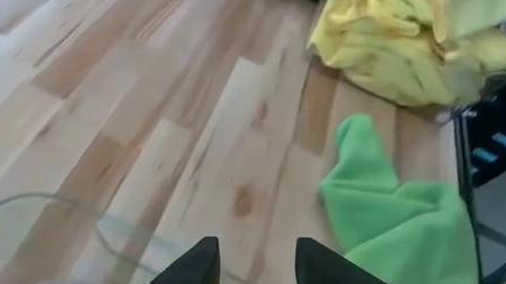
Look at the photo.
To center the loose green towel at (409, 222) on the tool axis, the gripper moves 15.6 centimetres to the right and 8.7 centimetres down.
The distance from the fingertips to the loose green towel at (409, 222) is 27.9 centimetres.
